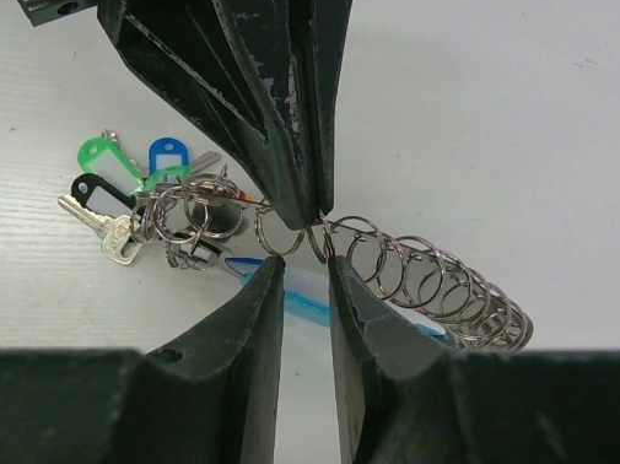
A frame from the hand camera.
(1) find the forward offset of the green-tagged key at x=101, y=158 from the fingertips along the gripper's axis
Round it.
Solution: Around 0.11 meters forward.
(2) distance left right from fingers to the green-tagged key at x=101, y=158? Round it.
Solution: My estimate is 0.12 meters left.
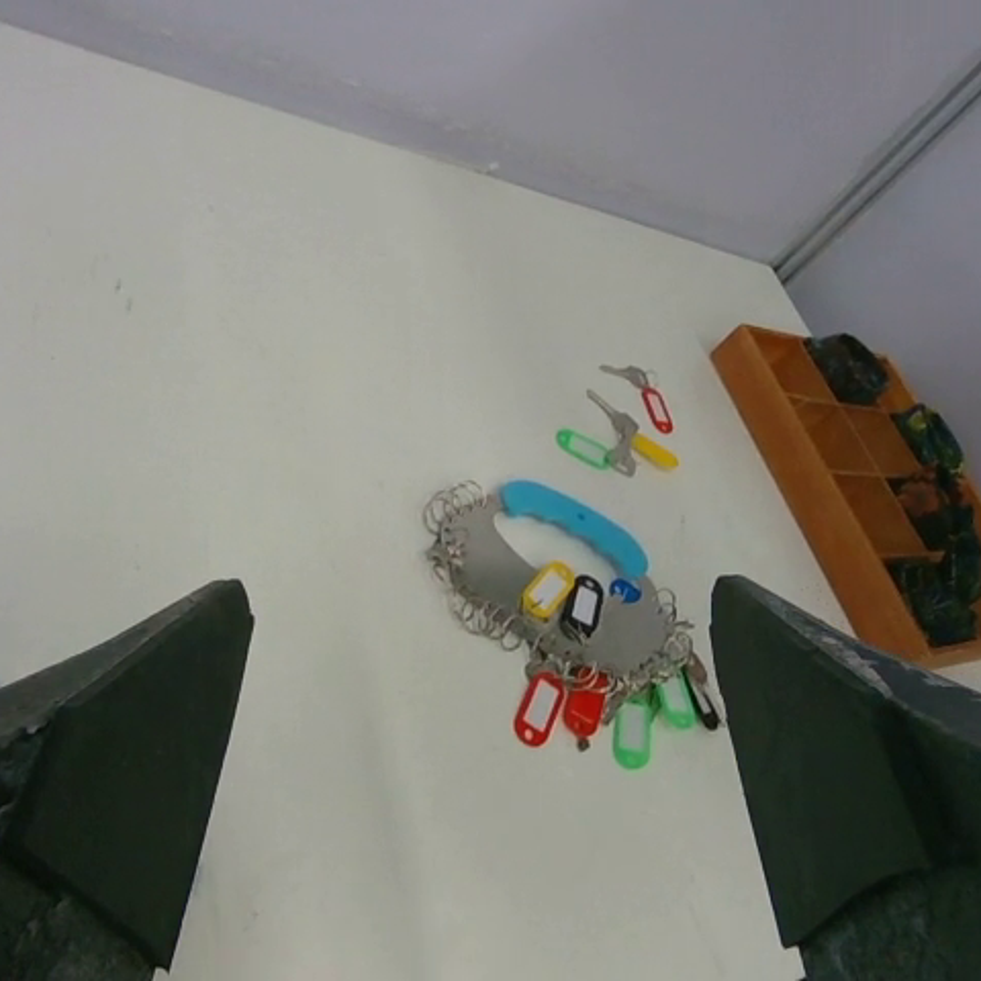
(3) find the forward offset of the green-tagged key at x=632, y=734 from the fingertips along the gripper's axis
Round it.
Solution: Around 0.11 meters forward.
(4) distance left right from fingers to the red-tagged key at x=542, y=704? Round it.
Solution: My estimate is 0.03 meters right.
